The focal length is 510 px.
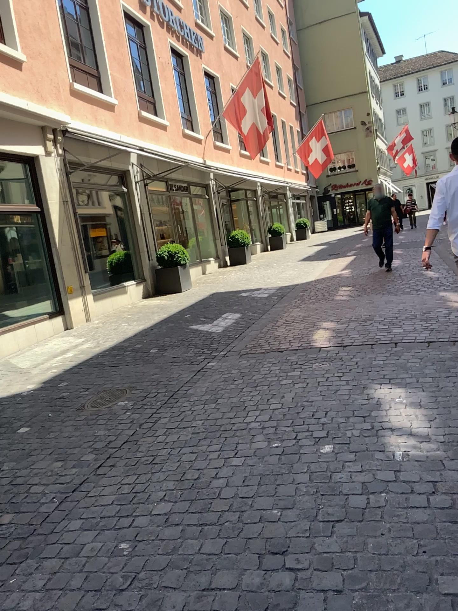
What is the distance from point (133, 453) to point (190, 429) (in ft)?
1.40

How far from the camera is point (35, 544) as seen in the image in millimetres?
2398

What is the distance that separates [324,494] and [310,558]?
17.9 inches

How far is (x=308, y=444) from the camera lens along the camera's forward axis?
2.92 m

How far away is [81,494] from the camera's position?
2803 mm

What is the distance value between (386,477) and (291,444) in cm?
65

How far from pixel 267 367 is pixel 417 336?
1516mm

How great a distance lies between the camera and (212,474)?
9.01 feet

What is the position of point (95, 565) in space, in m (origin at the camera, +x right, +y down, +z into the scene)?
(-0.56, 1.10, 2.14)

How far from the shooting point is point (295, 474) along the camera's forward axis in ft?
8.50

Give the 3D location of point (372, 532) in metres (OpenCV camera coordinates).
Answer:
(0.57, 0.92, 2.05)

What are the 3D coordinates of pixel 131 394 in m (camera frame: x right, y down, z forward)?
(-0.86, 0.79, 4.47)

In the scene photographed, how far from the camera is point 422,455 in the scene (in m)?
2.61

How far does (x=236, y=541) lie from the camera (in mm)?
2119

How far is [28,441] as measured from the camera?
370 cm

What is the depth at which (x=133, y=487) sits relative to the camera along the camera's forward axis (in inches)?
109
